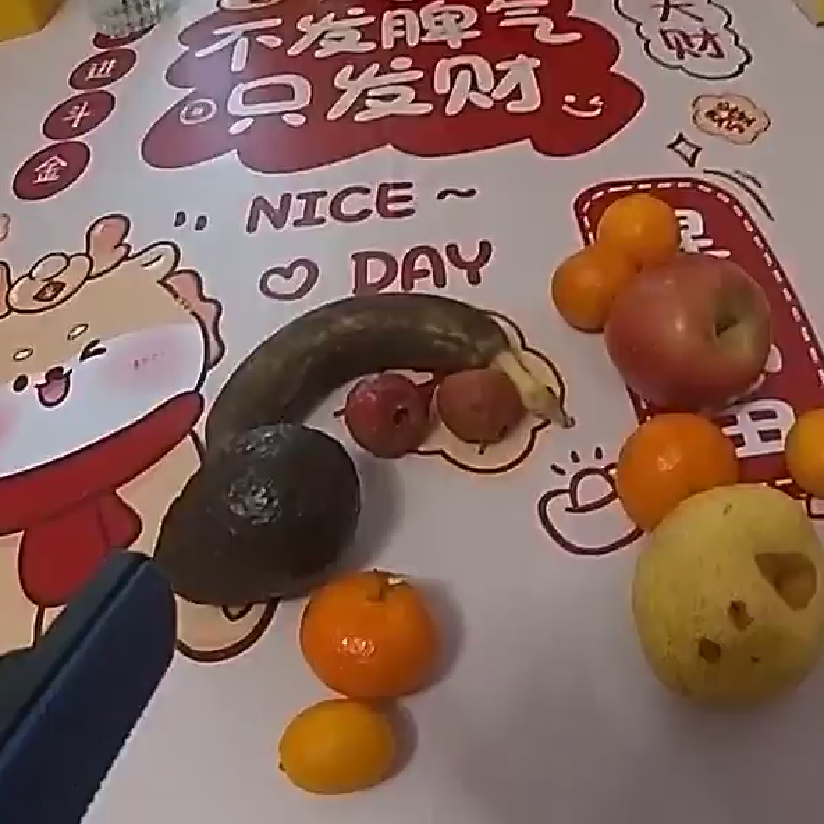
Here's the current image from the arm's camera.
Reading this photo left to right like a line of text, which comes first, the red apple or the dark avocado?
1: the dark avocado
2: the red apple
1
Assuming the lens faces south, is the dark avocado west or east of the yellow pear?
1: west
2: east
2
If the red apple were nudged slightly rightward in the image, would it get farther sideways from the blackened banana?
1: yes
2: no
1
Working up from the photo's lower edge, would the dark avocado be met sooner than the red apple?
1: yes
2: no
1
Passing an item from the spot of the blackened banana to the spot of the yellow pear, which image direction does it move: left or right?
1: left
2: right
2
If a horizontal line sweeps up the photo from its bottom edge, which would it touch first, the dark avocado or the blackened banana?
1: the blackened banana
2: the dark avocado
2
